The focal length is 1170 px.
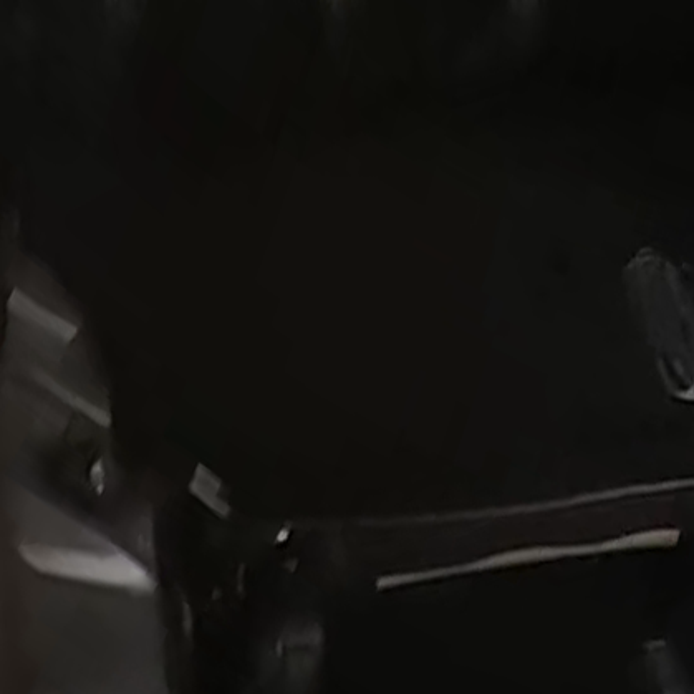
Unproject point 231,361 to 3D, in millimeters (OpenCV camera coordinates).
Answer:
(-215, 28, 2190)

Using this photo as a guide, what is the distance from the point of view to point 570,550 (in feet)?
2.95

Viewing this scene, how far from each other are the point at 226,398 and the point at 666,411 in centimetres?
137.7

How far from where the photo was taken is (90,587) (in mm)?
806

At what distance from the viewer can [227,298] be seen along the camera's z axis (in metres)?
2.08

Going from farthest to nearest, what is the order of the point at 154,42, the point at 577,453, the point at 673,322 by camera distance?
1. the point at 154,42
2. the point at 577,453
3. the point at 673,322

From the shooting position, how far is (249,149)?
6.255 feet

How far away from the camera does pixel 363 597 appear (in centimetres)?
85.7

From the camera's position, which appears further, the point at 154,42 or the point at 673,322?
the point at 154,42

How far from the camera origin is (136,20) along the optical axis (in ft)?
5.90

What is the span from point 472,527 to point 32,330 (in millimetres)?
365

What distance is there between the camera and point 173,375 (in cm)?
222.6

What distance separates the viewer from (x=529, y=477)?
1.16m

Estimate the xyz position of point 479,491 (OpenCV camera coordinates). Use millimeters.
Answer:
(145, 158, 1270)

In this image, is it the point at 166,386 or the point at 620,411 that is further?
the point at 166,386

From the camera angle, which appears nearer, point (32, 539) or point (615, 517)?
point (32, 539)

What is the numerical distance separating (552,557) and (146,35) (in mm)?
1202

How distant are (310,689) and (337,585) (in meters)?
0.08

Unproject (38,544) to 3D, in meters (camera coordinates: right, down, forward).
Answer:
(-0.206, 0.132, 0.795)

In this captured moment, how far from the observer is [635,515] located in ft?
2.89

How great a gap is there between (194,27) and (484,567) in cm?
116.9

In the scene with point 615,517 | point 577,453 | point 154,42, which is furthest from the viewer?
point 154,42

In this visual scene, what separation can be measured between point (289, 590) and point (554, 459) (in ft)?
1.21
